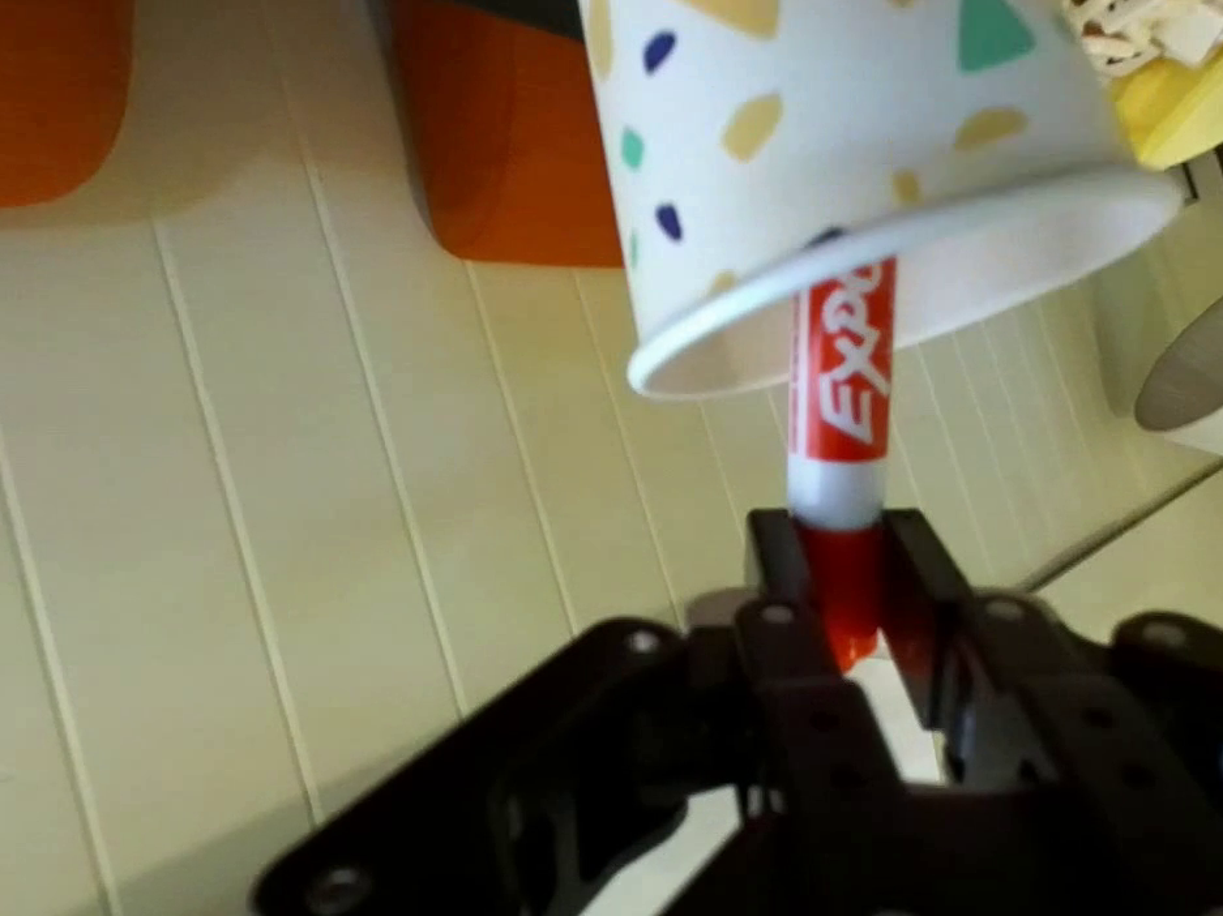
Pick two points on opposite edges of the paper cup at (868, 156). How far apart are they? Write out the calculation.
Real size ≈ 7.4 cm
Opposite edges: (611, 191), (1117, 124)
Size in pixels = sqrt((1117 - 611)^2 + (191 - 124)^2) = 510 px
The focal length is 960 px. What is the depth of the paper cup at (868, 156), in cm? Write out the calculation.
Depth = focal length * real size / size in pixels = 960 * 7.4 / 510 = 13.9 cm
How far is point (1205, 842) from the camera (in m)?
0.078
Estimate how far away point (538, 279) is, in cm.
58.4
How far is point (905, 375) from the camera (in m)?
0.890
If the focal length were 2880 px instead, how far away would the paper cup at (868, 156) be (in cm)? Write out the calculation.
Depth = focal length * real size / size in pixels = 2880 * 7.4 / 510 = 41.8 cm
